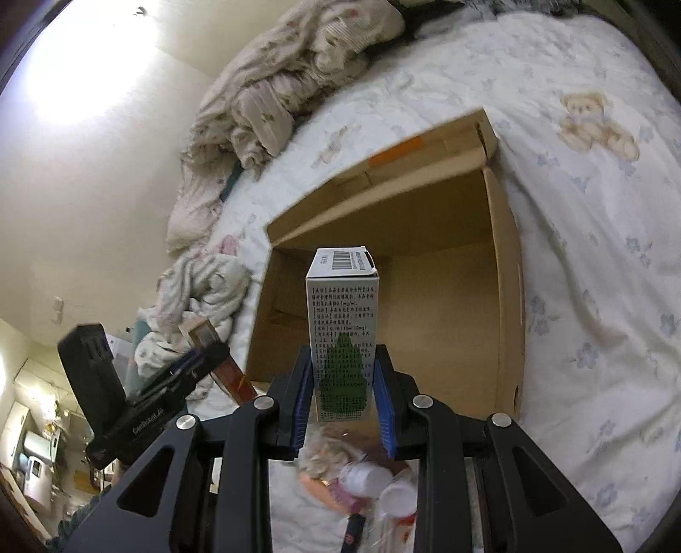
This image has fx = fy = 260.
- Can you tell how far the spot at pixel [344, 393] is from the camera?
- 107 millimeters
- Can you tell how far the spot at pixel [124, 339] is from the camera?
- 1150 millimeters
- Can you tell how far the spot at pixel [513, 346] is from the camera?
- 128 millimeters
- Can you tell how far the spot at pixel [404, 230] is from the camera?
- 248 millimeters
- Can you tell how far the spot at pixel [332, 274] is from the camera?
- 93 millimeters
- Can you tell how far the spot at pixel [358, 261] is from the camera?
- 107 millimeters
